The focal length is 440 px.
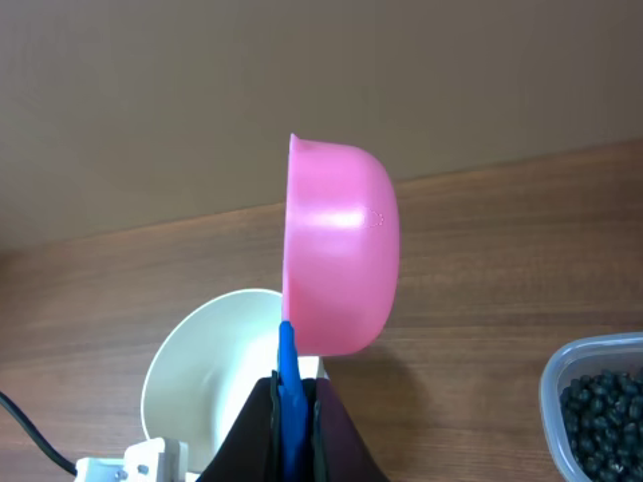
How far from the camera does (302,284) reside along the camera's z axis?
114mm

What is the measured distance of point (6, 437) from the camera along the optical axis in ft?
1.735

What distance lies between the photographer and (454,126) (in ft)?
1.758

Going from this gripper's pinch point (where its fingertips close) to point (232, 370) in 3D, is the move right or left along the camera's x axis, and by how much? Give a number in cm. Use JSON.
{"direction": "left", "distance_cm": 8.5}

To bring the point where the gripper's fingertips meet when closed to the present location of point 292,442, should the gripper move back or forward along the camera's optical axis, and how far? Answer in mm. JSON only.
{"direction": "back", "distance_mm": 18}

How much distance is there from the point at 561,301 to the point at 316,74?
0.352 m

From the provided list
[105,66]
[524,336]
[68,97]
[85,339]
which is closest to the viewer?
[524,336]

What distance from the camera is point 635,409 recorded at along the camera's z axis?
298mm

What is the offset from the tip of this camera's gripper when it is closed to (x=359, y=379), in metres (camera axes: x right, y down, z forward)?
(0.043, 0.103, 0.340)

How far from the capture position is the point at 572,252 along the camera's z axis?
1.490 ft

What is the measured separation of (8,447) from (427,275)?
21.87 inches

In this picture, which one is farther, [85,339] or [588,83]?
[85,339]

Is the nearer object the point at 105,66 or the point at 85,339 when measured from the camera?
the point at 105,66

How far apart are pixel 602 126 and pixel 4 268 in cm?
101.4

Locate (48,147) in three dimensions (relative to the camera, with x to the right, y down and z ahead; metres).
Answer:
(-0.418, -0.143, 0.636)

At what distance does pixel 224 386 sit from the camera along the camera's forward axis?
0.430m

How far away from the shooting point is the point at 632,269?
0.422m

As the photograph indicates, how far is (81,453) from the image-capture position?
478 millimetres

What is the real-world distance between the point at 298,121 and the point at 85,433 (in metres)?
0.459

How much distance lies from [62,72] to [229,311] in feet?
1.285

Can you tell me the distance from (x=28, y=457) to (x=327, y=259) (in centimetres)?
58.0

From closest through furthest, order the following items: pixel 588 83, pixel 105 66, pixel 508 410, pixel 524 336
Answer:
pixel 508 410 < pixel 524 336 < pixel 588 83 < pixel 105 66

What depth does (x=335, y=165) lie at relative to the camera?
12.2 cm

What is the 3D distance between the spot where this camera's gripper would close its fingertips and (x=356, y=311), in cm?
3.2

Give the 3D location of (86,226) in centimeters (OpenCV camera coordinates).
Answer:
(-43.3, -2.6, 77.1)

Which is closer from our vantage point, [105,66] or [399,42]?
[399,42]

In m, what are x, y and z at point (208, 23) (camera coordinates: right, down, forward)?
(-0.126, -0.241, 0.471)
